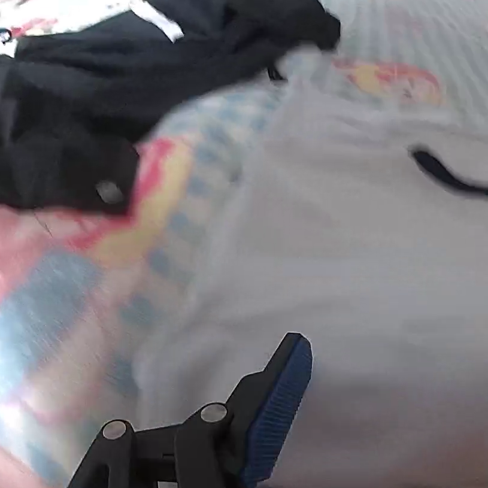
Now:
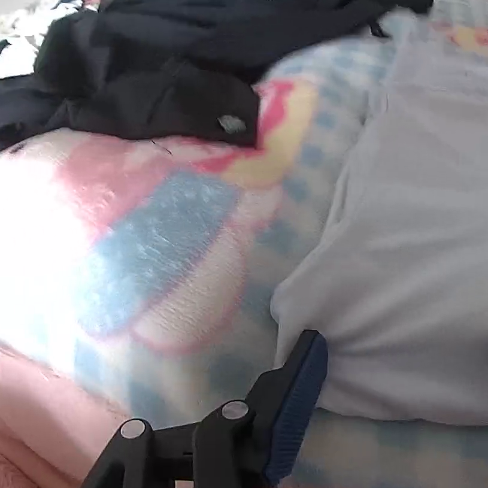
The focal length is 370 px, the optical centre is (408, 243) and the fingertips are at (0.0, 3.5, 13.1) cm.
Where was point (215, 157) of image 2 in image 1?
[86, 233]
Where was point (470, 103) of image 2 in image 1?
[348, 153]
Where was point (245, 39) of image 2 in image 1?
[139, 91]
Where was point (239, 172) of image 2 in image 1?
[105, 249]
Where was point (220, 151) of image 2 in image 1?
[92, 225]
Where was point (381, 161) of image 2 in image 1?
[248, 225]
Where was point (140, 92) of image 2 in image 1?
[33, 158]
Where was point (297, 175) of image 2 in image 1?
[164, 245]
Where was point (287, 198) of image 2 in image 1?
[149, 272]
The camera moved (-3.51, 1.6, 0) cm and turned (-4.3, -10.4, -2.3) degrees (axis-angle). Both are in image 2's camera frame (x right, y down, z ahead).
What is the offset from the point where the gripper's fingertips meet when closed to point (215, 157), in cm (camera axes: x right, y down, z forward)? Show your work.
In image 1: (86, 233)
Lens distortion: too large to triangulate
Estimated depth ≈ 13.7 cm
Right of the camera ≈ -8.1 cm
Down from the camera ≈ -3.6 cm
From the fingertips = (right, down, depth) - fingertips = (-8.1, -3.6, 13.7) - (0.0, 3.5, 13.1) = (-8.1, -7.1, 0.6) cm
If I closed now, would that point be between the fingertips? no
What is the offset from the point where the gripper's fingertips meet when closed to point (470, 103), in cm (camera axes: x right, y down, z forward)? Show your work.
In image 1: (348, 153)
Lens distortion: too large to triangulate
Estimated depth ≈ 22.9 cm
Right of the camera ≈ 4.1 cm
Down from the camera ≈ -9.2 cm
From the fingertips = (right, down, depth) - fingertips = (4.1, -9.2, 22.9) - (0.0, 3.5, 13.1) = (4.1, -12.7, 9.8) cm
If I closed now, would that point be between the fingertips? no
